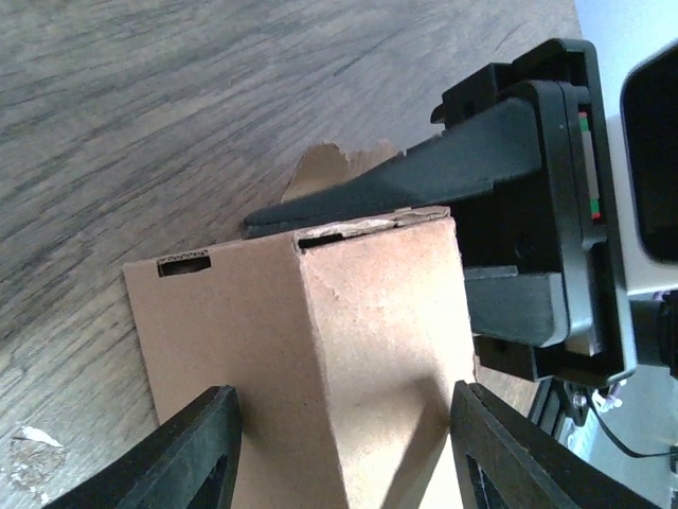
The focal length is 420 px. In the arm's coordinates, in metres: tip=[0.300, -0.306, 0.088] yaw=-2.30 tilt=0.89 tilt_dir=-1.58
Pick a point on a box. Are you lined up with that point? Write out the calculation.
Box: pixel (335, 326)
Where the gripper would land if it went straight down: (345, 409)
Gap right in the picture ≈ -0.017 m
Gap up in the picture ≈ 0.020 m
Picture right, in the arm's axes = (cos(yaw), sin(yaw)) = (cos(-2.30), sin(-2.30)) = (-0.666, -0.746)
Picture up, in the arm's axes = (-sin(yaw), cos(yaw)) = (0.746, -0.666)
Move = gap right × picture right + gap up × picture up = -0.017 × (-0.666, -0.746) + 0.020 × (0.746, -0.666) = (0.026, -0.001) m
New position = tip + move = (0.300, -0.306) + (0.026, -0.001) = (0.326, -0.307) m
Length of the move = √(0.026² + (-0.001)²) = 0.026 m
Lined up (within 0.02 m)? 0.026 ≥ 0.02, so no
